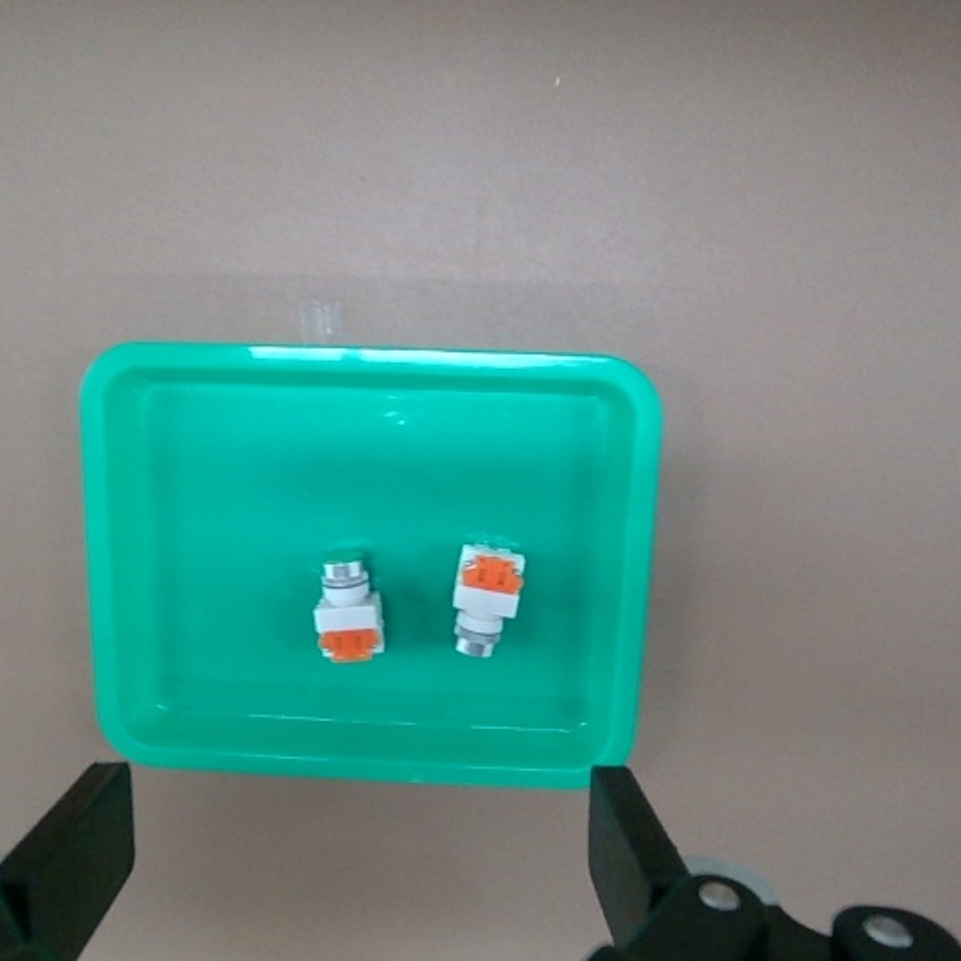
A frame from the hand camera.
Input: Estimate the camera's range to the tray. Round it.
Output: 0.49 m.
Input: For a 0.8 m opening, is the tray narrow enough?
Output: Yep.
Input: Give the depth of the buttons relative to the camera. Round it.
Output: 0.46 m.
